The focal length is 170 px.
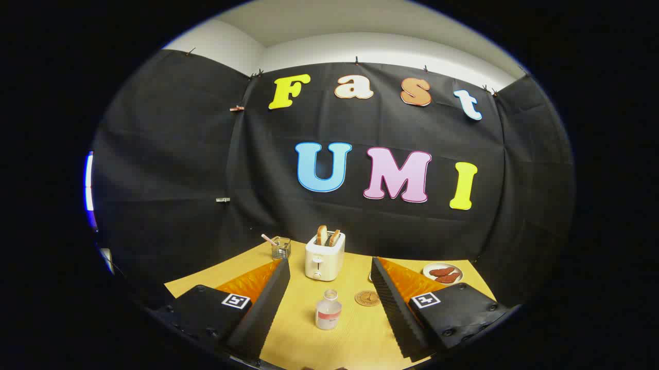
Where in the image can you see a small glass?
[280, 248]

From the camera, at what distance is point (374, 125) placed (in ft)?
2.73

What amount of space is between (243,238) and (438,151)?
138.0cm

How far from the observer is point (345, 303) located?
0.42 meters

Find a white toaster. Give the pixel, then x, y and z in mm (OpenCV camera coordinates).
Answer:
(324,256), at (-31, 244, 524)

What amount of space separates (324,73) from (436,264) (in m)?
1.43

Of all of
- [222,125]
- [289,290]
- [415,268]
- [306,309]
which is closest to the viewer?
[306,309]

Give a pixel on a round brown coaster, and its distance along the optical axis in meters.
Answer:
(367,297), 0.446 meters

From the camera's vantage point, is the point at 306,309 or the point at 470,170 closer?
the point at 306,309

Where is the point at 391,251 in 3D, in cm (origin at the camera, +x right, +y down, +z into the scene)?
(32.7, 38.1, 85.9)

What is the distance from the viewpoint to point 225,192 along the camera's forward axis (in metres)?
0.97

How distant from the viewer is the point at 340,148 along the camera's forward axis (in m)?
0.87

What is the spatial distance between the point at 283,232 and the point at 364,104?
0.98m

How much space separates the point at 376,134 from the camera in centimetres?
83.4

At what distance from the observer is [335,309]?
0.28 metres

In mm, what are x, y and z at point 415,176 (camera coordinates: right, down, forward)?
(433, -95, 812)

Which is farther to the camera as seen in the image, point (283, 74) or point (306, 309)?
point (283, 74)

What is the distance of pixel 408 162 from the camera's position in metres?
0.81

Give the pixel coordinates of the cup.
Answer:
[369,277]

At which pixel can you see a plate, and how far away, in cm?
(442, 273), 53.7 cm

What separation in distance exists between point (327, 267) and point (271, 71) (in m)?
1.51

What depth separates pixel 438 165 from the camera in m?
0.79

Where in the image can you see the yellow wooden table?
(354,336)
